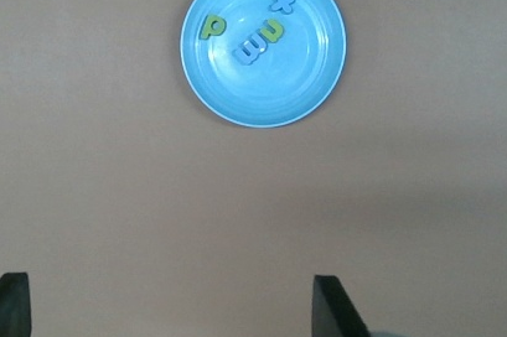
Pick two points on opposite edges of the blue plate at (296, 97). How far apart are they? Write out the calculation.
Real size ≈ 20.3 cm
Edge pixels: (180, 45), (346, 45)
Size in pixels = 346 − 180 = 166 px
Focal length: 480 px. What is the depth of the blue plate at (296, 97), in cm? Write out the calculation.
Distance = focal length × real size / size in pixels = 480 × 20.3 / 166 = 58.7 cm
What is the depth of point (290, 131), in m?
0.614
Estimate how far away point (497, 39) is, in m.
0.590
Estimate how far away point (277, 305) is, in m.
0.629
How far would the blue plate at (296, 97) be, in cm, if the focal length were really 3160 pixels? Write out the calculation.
Distance = focal length × real size / size in pixels = 3160 × 20.3 / 166 = 386.4 cm
